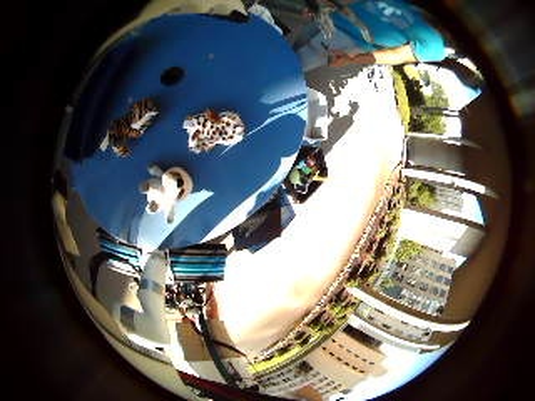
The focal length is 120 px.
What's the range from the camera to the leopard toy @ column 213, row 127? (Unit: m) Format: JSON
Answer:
{"result_m": 0.26}
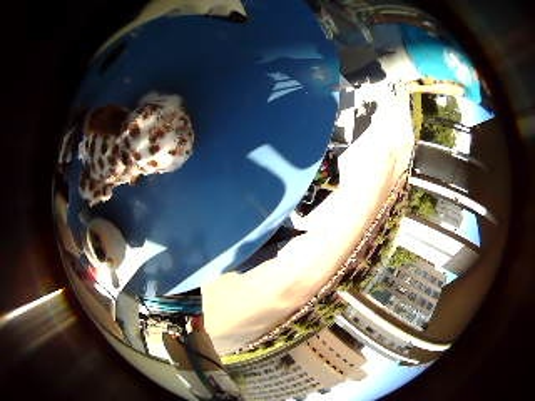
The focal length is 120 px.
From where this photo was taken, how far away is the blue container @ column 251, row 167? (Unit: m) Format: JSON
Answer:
{"result_m": 0.21}
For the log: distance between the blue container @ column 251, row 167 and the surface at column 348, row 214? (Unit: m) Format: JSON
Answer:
{"result_m": 2.65}
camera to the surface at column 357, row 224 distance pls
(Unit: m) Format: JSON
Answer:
{"result_m": 2.79}
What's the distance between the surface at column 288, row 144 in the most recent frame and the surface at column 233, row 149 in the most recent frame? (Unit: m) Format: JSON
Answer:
{"result_m": 0.10}
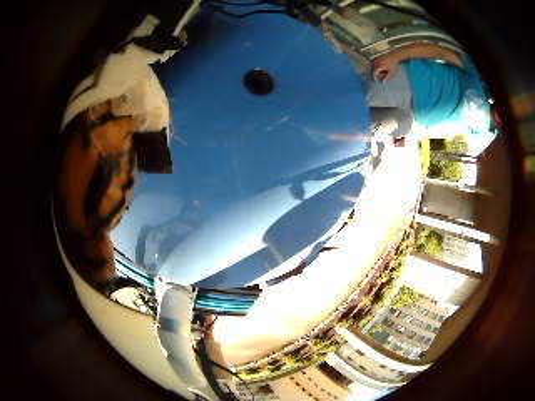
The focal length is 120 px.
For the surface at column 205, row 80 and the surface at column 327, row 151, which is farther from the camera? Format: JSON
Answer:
{"result": "surface at column 327, row 151"}
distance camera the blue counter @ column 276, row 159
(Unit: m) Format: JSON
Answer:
{"result_m": 0.29}
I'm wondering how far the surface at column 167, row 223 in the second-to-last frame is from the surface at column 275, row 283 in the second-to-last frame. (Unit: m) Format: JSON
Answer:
{"result_m": 2.18}
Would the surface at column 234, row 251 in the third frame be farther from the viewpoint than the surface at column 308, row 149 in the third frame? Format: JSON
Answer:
{"result": false}
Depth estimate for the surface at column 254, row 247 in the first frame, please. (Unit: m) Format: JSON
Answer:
{"result_m": 0.83}
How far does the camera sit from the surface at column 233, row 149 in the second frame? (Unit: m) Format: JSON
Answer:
{"result_m": 0.18}
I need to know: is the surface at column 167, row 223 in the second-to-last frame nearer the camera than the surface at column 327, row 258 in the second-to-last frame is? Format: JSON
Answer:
{"result": true}
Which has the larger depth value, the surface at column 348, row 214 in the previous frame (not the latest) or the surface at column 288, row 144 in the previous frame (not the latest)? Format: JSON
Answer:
{"result": "surface at column 348, row 214 in the previous frame (not the latest)"}
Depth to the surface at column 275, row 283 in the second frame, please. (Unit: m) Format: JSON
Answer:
{"result_m": 1.73}
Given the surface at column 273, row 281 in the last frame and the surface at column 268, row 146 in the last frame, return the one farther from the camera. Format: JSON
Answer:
{"result": "surface at column 273, row 281 in the last frame"}
